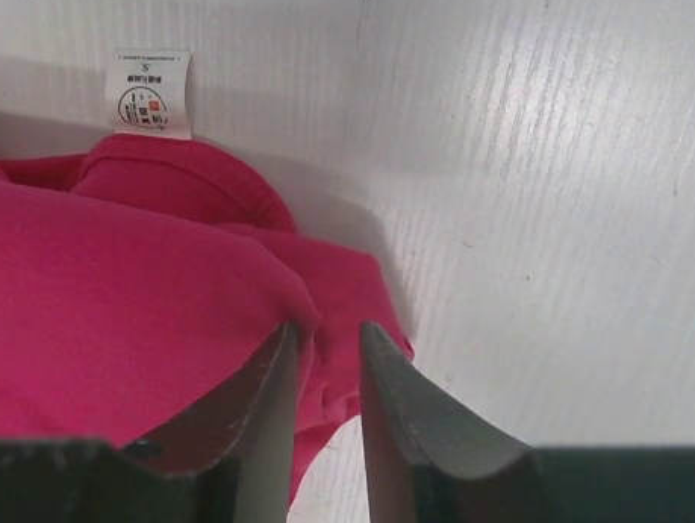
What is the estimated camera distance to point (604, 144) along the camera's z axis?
0.178 meters

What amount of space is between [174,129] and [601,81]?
0.425ft

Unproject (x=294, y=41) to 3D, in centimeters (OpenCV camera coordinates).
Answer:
(-1.6, -6.5, 17.5)

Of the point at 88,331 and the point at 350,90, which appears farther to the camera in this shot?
the point at 350,90

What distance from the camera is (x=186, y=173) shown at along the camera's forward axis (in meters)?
0.182

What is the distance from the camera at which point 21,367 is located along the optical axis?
166 millimetres

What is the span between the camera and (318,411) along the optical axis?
0.637 ft

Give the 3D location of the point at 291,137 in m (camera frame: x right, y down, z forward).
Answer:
(-0.018, -0.039, 0.188)

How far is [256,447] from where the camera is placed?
2.96 inches

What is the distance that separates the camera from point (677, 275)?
193 millimetres

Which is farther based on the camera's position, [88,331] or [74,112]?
[74,112]

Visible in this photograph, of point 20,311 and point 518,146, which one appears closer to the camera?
point 20,311

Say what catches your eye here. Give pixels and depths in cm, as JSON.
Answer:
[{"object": "white neck label", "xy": [150, 96], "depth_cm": 18.2}, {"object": "pink cloth", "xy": [44, 305], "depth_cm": 15.4}]

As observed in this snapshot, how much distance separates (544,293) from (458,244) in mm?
34

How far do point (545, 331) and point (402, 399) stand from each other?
0.128 m

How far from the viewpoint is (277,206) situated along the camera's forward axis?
191mm

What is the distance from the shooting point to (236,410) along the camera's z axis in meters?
0.088

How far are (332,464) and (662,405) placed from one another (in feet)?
0.421
